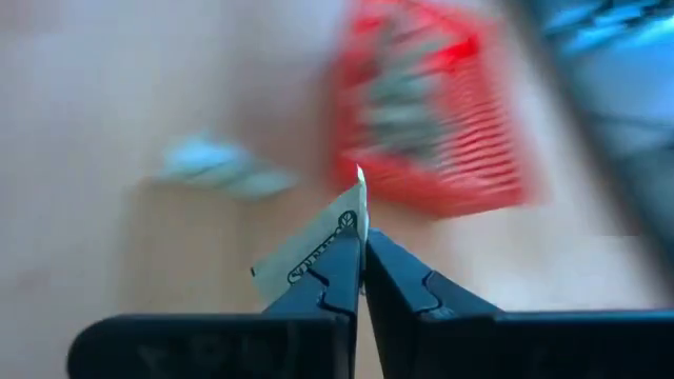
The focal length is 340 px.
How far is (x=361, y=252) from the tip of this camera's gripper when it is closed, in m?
0.020

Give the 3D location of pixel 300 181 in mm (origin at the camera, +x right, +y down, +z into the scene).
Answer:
(-19, -4, 195)

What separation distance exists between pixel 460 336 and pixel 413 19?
0.806 feet

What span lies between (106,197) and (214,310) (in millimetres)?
69

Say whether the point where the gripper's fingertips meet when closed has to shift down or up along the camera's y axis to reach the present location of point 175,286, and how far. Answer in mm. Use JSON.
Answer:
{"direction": "down", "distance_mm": 24}

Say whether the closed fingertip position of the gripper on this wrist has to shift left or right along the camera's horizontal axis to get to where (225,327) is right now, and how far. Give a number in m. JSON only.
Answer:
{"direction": "left", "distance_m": 0.021}

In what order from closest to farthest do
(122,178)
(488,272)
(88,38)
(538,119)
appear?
(122,178) < (88,38) < (488,272) < (538,119)

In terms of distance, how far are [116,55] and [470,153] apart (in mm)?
217

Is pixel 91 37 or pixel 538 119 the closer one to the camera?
pixel 91 37

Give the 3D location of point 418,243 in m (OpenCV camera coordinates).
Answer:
(0.051, 0.034, 0.210)

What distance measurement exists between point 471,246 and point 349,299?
0.185 meters

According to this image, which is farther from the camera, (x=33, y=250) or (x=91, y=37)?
(x=91, y=37)

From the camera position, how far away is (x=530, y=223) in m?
0.261

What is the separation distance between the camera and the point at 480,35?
0.251m

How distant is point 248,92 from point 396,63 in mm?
102

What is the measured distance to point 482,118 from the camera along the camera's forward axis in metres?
0.228

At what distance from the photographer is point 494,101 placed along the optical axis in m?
0.224

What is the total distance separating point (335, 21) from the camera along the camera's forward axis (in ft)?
0.896

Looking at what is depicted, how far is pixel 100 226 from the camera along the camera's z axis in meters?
0.145

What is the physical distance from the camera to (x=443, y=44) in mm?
259

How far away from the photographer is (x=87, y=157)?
0.507 feet

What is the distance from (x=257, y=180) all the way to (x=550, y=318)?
0.491 ft

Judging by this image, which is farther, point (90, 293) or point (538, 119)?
point (538, 119)

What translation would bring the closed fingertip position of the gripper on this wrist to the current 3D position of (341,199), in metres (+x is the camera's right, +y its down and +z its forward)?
(-0.008, -0.015, 0.006)

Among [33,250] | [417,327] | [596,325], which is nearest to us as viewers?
[596,325]

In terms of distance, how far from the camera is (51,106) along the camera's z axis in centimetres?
15.7

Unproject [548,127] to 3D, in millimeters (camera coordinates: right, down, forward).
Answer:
(211, -59, 337)
